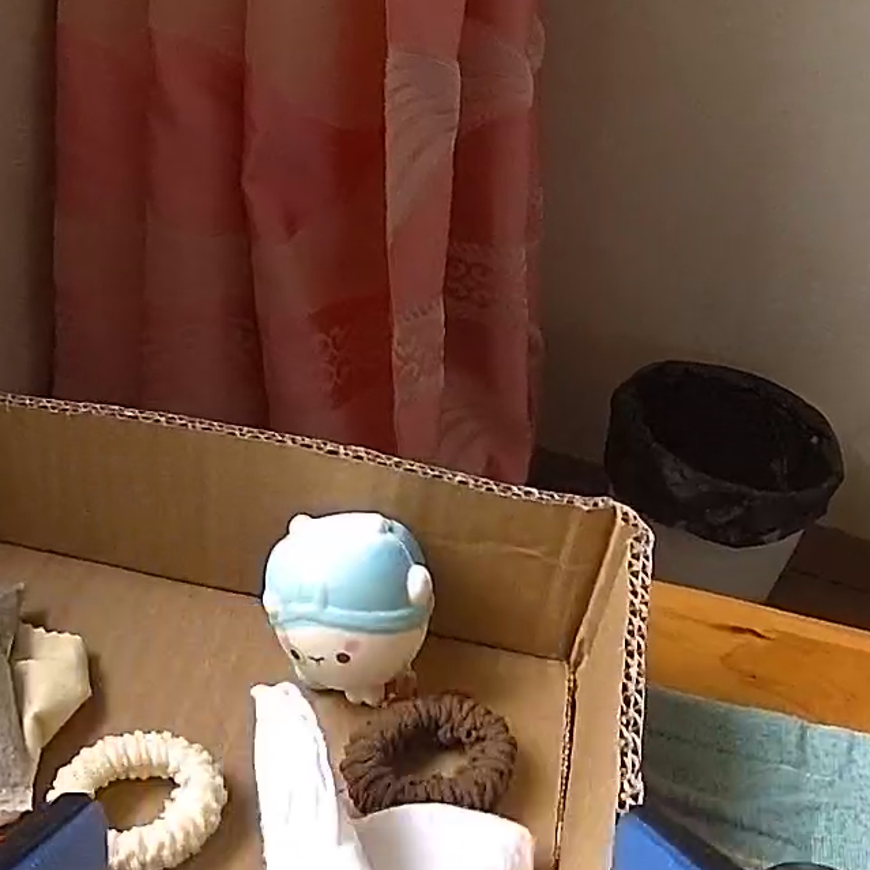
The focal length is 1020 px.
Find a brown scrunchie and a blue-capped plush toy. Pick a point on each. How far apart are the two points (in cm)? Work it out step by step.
Brown scrunchie: at (447, 719), depth: about 27.8 cm
Blue-capped plush toy: at (347, 597), depth: about 26.6 cm
Offset in the image plane: about 4.3 cm
Depth offset = 27.8 - 26.6 = 1.2 cm
Straight-line distance = sqrt(offset in the image plane^2 + depth offset^2) = sqrt(4.3^2 + 1.2^2) = 4.5 cm
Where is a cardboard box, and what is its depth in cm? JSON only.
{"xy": [136, 528], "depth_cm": 31.9}
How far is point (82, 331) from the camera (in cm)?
76.5
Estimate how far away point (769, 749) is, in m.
0.310
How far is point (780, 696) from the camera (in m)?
0.332
